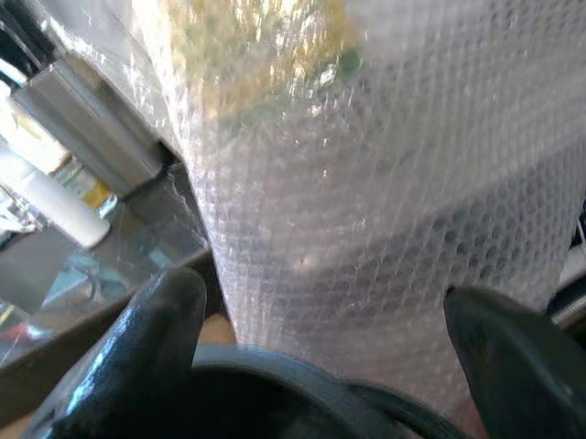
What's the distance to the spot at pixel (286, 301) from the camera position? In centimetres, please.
Its depth is about 17.3 cm.
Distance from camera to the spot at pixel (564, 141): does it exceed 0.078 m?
Yes.
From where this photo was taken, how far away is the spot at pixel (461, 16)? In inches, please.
It's about 5.5 in away.
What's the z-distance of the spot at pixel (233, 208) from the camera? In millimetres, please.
Approximately 157 mm.
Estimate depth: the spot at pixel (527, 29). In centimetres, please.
Roughly 15.6 cm from the viewpoint.
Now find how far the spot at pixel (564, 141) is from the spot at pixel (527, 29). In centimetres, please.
It comes to 6.0 cm.
